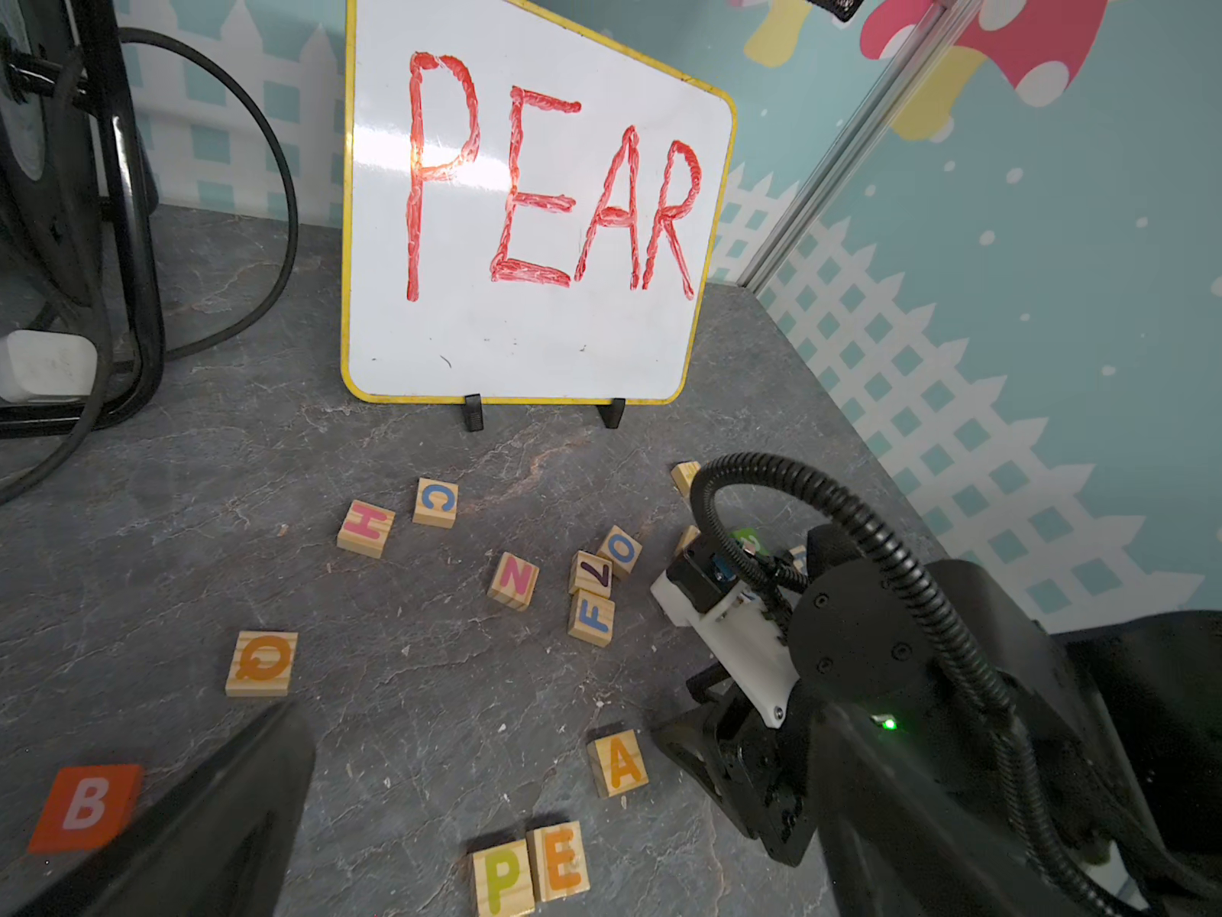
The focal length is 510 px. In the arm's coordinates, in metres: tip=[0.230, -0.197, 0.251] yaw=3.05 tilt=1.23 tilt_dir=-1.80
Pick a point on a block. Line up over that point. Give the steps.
Block: pixel (260, 670)
Spot straight below the gripper: (377, 868)
Offset right in the image ≈ -0.082 m
Offset up in the image ≈ 0.077 m
Image right, in the arm's axes = (cos(yaw), sin(yaw)) = (cos(3.05), sin(3.05)) = (-0.996, 0.091)
Image up, in the arm's axes = (-sin(yaw), cos(yaw)) = (-0.091, -0.996)
Move = offset right × image right + offset up × image up = -0.082 × (-0.996, 0.091) + 0.077 × (-0.091, -0.996) = (0.075, -0.084) m
New position = tip + move = (0.230, -0.197) + (0.075, -0.084) = (0.305, -0.281) m
Length of the move = √(0.075² + (-0.084)²) = 0.113 m
Lined up to begin with (within 0.02 m)? 0.113 ≥ 0.02, so no
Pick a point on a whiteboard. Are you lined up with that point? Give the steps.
Whiteboard: pixel (505, 326)
Spot straight below the gripper: (377, 868)
Offset right in the image ≈ 0.019 m
Offset up in the image ≈ 0.336 m
Image right, in the arm's axes = (cos(yaw), sin(yaw)) = (cos(3.05), sin(3.05)) = (-0.996, 0.091)
Image up, in the arm's axes = (-sin(yaw), cos(yaw)) = (-0.091, -0.996)
Move = offset right × image right + offset up × image up = 0.019 × (-0.996, 0.091) + 0.336 × (-0.091, -0.996) = (-0.050, -0.333) m
New position = tip + move = (0.230, -0.197) + (-0.050, -0.333) = (0.180, -0.530) m
Length of the move = √((-0.050)² + (-0.333)²) = 0.337 m
Lined up (within 0.02 m)? 0.337 ≥ 0.02, so no
